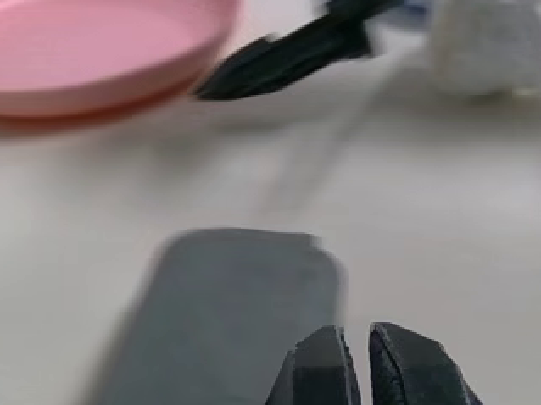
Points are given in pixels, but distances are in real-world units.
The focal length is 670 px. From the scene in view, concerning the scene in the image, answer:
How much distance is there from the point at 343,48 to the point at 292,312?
5.47 inches

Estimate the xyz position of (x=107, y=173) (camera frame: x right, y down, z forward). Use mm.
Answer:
(-71, -12, 297)

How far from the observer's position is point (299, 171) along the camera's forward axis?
0.284 m

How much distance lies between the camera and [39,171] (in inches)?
11.94

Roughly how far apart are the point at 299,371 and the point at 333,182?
0.202m

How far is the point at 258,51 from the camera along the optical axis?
307 mm

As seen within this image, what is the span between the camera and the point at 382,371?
0.261 ft

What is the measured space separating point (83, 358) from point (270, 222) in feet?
0.285

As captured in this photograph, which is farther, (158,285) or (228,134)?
(228,134)

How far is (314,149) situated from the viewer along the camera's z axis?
29.7 centimetres

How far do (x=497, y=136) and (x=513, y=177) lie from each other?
1.21 inches

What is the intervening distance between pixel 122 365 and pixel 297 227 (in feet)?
0.278

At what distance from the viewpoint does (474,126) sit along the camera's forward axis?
0.301 meters

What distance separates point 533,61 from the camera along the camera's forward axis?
311 millimetres

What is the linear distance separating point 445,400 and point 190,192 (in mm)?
216

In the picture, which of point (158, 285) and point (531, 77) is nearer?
point (158, 285)

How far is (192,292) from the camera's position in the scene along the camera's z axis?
0.220m

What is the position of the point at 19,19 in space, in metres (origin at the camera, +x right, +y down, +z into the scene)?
(-0.158, -0.115, 0.443)

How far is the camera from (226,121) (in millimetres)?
326

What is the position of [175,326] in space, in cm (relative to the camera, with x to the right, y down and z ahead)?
(-3.0, 3.9, 20.8)
